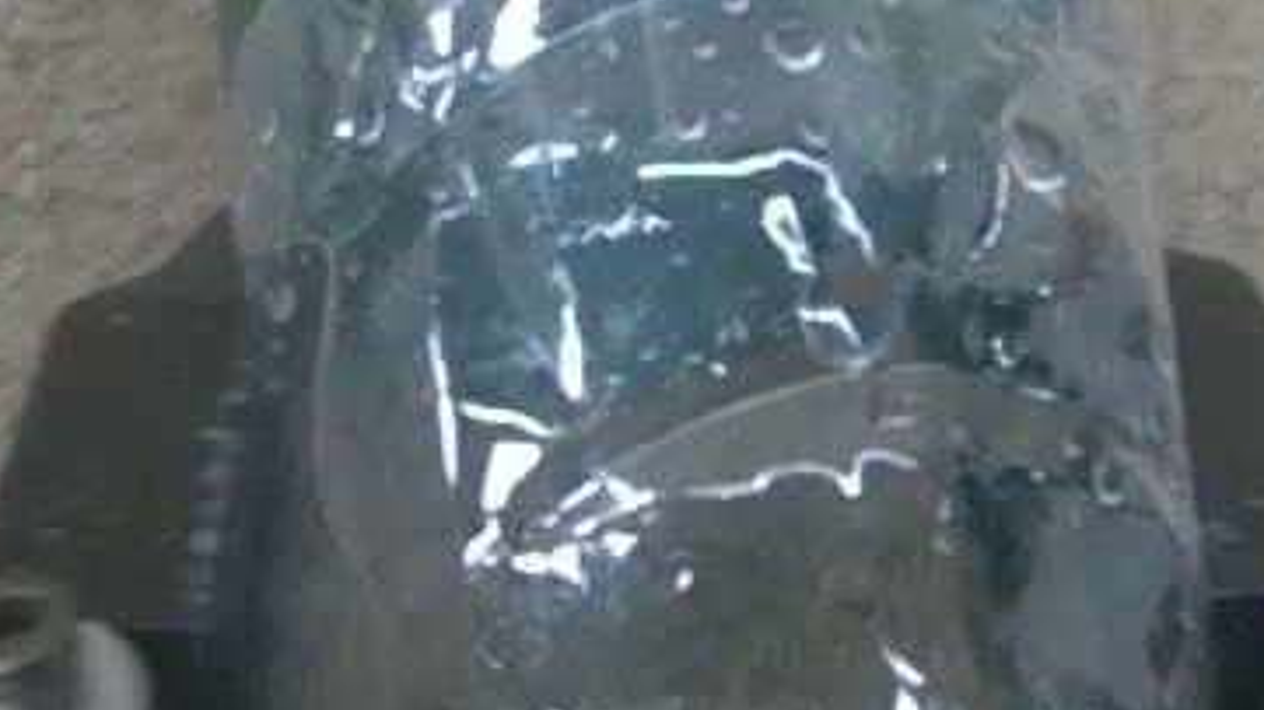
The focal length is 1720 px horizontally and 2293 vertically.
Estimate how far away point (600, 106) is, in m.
0.094
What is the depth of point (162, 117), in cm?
14.4
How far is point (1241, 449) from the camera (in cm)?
10.0
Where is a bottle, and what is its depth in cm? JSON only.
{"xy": [702, 141], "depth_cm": 9.2}
